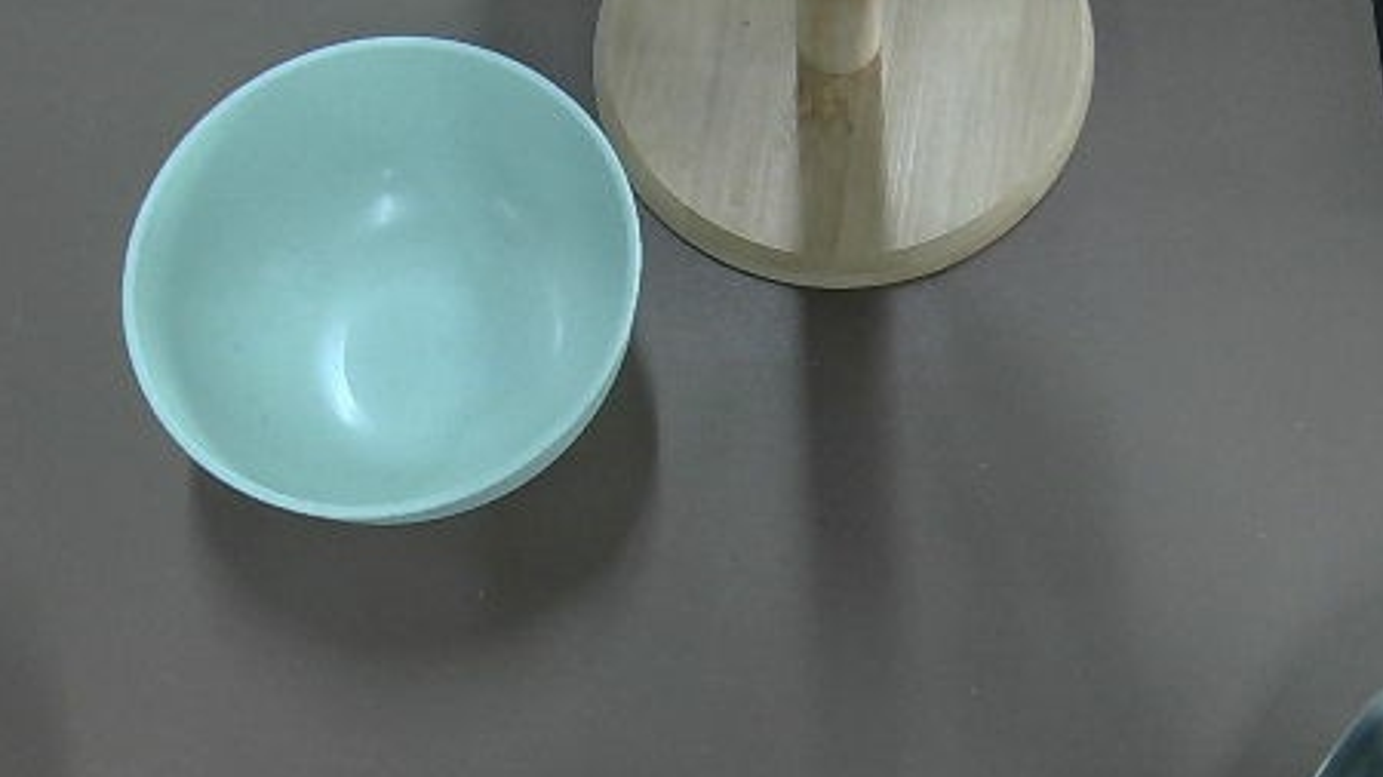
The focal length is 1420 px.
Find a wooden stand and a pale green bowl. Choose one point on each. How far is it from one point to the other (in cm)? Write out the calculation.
Wooden stand: at (843, 62), depth ~ 41.6 cm
Pale green bowl: at (385, 271), depth ~ 41.6 cm
Difference in the image plane ~ 14.7 cm
Depth difference = 41.6 - 41.6 = 0.0 cm
Distance = sqrt(difference in the image plane**2 + depth difference**2) = sqrt(14.7**2 + 0.0**2) = 14.7 cm
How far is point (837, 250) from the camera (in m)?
0.41
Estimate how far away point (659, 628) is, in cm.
39.7
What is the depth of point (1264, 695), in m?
0.38
